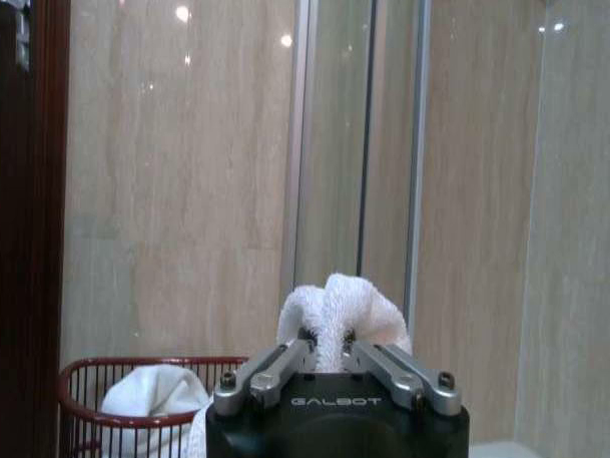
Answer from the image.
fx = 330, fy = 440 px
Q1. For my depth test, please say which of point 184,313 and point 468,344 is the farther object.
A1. point 468,344

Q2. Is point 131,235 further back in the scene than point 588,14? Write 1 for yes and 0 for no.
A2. 0

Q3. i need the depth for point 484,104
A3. 102.2 cm

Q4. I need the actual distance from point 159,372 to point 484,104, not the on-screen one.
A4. 106.8 cm

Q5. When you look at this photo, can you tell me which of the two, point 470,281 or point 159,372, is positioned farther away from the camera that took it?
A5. point 470,281

